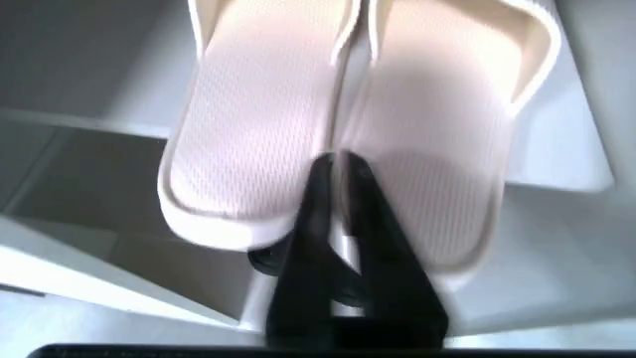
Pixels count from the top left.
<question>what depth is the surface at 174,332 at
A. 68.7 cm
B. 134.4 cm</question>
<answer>A</answer>
